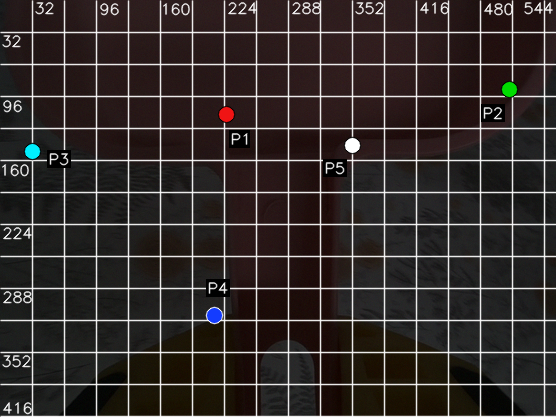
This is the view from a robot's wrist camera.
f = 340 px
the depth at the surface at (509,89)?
I'd estimate 3.2 in.
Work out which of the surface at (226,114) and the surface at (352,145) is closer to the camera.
Closer: the surface at (352,145)
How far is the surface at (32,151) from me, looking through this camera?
Close to 10.7 in.
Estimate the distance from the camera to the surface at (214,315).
10.2 in.
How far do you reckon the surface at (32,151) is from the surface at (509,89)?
I'd say 12.6 in.
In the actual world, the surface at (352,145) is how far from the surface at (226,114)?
About 2.0 in.
